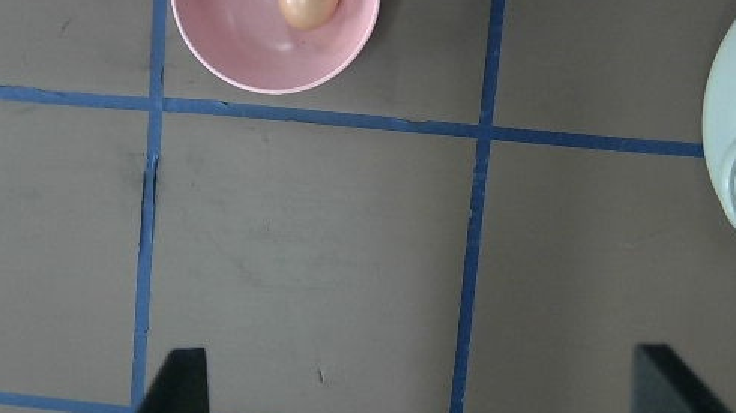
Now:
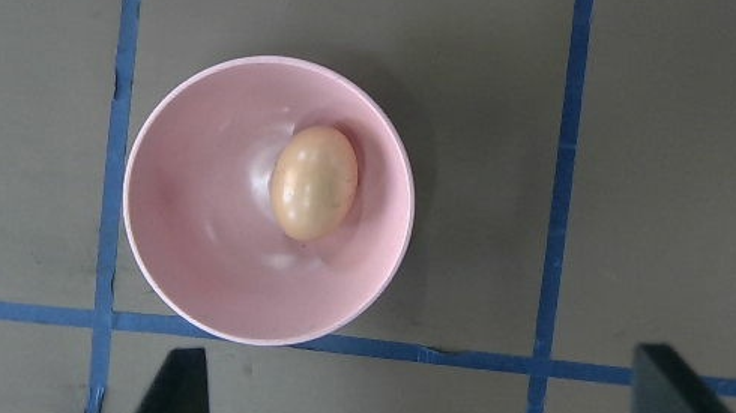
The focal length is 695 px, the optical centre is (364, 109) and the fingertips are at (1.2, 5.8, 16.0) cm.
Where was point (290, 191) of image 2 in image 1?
out of view
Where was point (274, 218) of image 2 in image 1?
[280, 14]
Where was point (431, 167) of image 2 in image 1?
out of view
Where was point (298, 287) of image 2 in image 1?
[298, 62]
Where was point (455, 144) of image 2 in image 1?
out of view
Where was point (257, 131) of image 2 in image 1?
out of view
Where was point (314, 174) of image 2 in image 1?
out of view
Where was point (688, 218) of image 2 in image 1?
[595, 16]
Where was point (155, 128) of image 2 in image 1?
out of view
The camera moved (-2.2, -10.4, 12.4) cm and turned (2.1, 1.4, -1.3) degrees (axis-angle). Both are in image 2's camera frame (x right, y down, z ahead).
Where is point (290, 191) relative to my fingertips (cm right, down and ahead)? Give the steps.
Match in image 1: out of view, so can't triangulate
Depth ≈ 33.7 cm
Right of the camera = (x − centre x) × depth / focal length = (290 − 364) × 33.7 / 695 = -3.6 cm
Down from the camera = (y − centre y) × depth / focal length = (191 − 109) × 33.7 / 695 = 4.0 cm
From the fingertips = (right, down, depth) − fingertips = (-3.6, 4.0, 33.7) − (1.2, 5.8, 16.0) = (-4.8, -1.8, 17.7) cm
Would the fingertips close on that exact spot? no
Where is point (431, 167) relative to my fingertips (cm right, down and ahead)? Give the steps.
Match in image 1: out of view, so can't triangulate
Depth ≈ 37.3 cm
Right of the camera = (x − centre x) × depth / focal length = (431 − 364) × 37.3 / 695 = 3.6 cm
Down from the camera = (y − centre y) × depth / focal length = (167 − 109) × 37.3 / 695 = 3.1 cm
From the fingertips = (right, down, depth) − fingertips = (3.6, 3.1, 37.3) − (1.2, 5.8, 16.0) = (2.4, -2.7, 21.3) cm
Would the fingertips close on that exact spot? no
